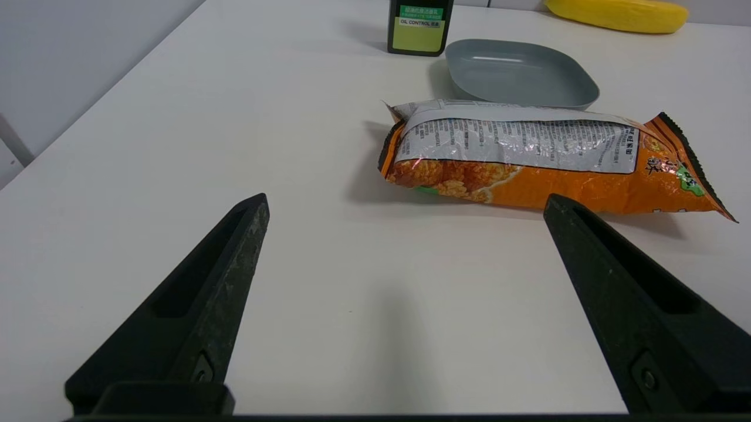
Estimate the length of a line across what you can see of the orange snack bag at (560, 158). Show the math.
Real size ≈ 20.8 cm
Endpoints: (383, 147), (700, 167)
Size in pixels = sqrt((700 - 383)^2 + (167 - 147)^2) = 318 px
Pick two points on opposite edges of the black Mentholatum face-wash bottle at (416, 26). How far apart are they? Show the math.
Real size ≈ 6.2 cm
Endpoints: (389, 25), (448, 28)
Size in pixels = sqrt((448 - 389)^2 + (28 - 25)^2) = 59 px
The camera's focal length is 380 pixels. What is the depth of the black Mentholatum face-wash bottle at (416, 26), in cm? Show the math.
Distance from the camera = focal length * real size / size in pixels = 380 * 6.2 / 59 = 39.9 cm
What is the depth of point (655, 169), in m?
0.223
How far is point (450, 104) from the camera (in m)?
0.248
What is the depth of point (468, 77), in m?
0.372
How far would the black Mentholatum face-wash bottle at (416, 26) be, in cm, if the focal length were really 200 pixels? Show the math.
Distance from the camera = focal length * real size / size in pixels = 200 * 6.2 / 59 = 21.0 cm
